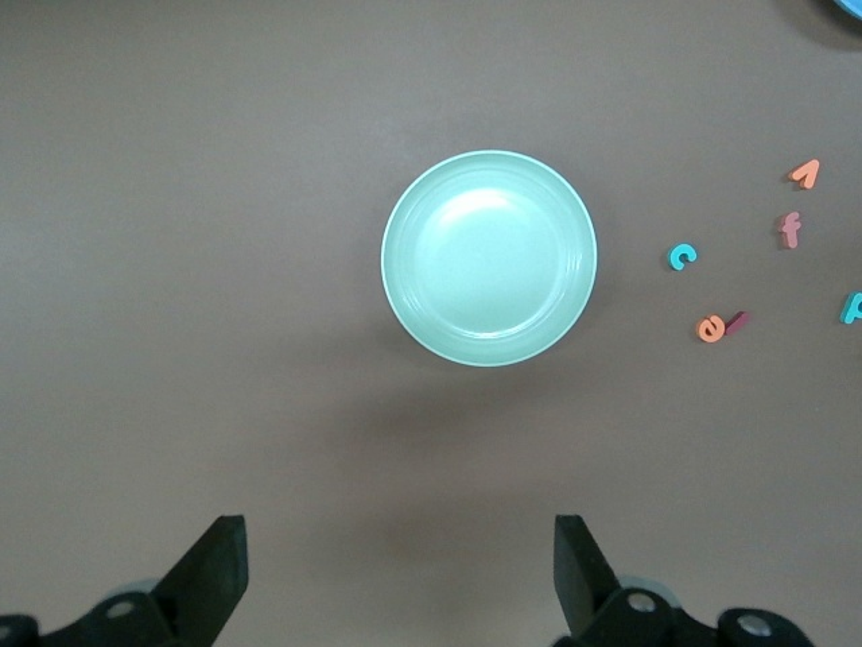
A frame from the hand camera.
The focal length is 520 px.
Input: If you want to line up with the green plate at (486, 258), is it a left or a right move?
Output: Right
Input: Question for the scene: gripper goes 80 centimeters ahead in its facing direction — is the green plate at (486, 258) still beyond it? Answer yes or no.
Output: No
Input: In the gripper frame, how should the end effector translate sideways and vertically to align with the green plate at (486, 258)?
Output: Right 5.8 centimeters and up 10.0 centimeters
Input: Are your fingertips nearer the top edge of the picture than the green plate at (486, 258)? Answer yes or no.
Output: No
